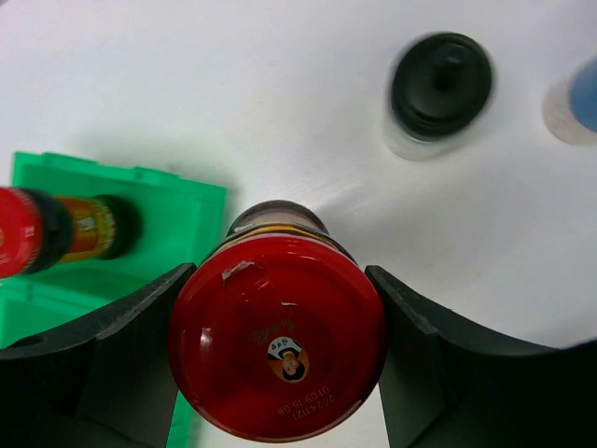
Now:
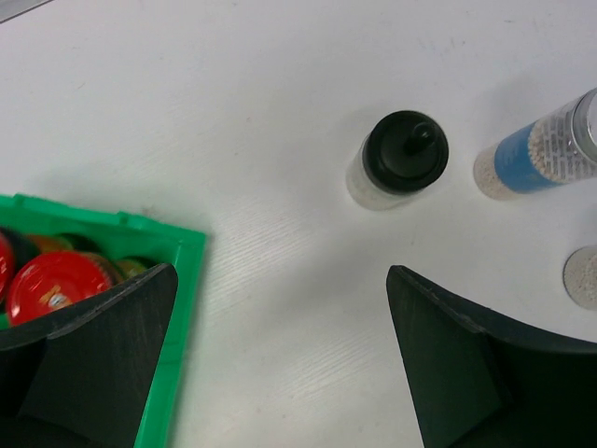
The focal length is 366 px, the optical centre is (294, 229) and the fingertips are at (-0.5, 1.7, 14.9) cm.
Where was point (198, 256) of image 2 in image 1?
[218, 211]
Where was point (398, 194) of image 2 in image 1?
[432, 140]
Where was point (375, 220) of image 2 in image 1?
[413, 173]
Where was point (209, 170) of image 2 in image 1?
[233, 121]
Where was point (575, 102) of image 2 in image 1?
out of view
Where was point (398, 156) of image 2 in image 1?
[428, 93]
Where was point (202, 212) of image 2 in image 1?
[227, 166]
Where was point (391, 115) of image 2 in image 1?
[422, 42]
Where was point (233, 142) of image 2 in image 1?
[258, 89]
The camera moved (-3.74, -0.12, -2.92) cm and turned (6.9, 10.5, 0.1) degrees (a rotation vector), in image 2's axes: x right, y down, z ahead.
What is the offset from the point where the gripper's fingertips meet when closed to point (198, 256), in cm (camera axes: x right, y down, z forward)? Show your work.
Same point in image 1: (218, 211)
Lens distortion: small
Without the rotation = (218, 211) rotated by (-6.9, -10.5, -0.1) degrees = (144, 256)
Parallax in x = 144 - 198 = -54 px
Pixels from centre = 144 - 294 = -150 px
Depth = (focal length * move right - pixels from centre * move ahead) / parallax = (366 * (-3.74) - (-150) * (-2.92)) / (-54) = (-1368.84 - 438) / (-54) = -1806.84 / (-54) = 33.5 cm
Right of the camera = (x - centre x) * depth / focal length = (198 - 294) * 33.5 / 366 = -8.8 cm
Down from the camera = (y - centre y) * depth / focal length = (256 - 229) * 33.5 / 366 = 2.5 cm
Offset = (right, down, depth) - fingertips = (-8.8, 2.5, 33.5) - (-0.5, 1.7, 14.9) = (-8.3, 0.8, 18.6) cm
Is that point where the fingertips would close? no
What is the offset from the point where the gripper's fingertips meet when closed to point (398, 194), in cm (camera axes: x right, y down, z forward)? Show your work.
Same point in image 1: (432, 140)
Lens distortion: small
Without the rotation = (432, 140) rotated by (-6.9, -10.5, -0.1) degrees = (357, 189)
Parallax in x = 357 - 398 = -41 px
Pixels from centre = 357 - 294 = 63 px
Depth = (focal length * move right - pixels from centre * move ahead) / parallax = (366 * (-3.74) - 63 * (-2.92)) / (-41) = (-1368.84 - (-183.96)) / (-41) = -1184.88 / (-41) = 28.9 cm
Right of the camera = (x - centre x) * depth / focal length = (398 - 294) * 28.9 / 366 = 8.2 cm
Down from the camera = (y - centre y) * depth / focal length = (194 - 229) * 28.9 / 366 = -2.8 cm
Offset = (right, down, depth) - fingertips = (8.2, -2.8, 28.9) - (-0.5, 1.7, 14.9) = (8.7, -4.5, 14.0) cm
Is that point where the fingertips would close? no
